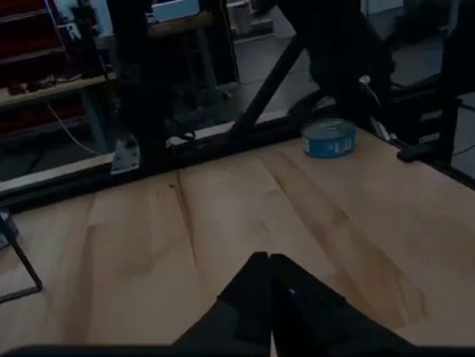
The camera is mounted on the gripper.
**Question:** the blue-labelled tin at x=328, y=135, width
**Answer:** about 80 millimeters

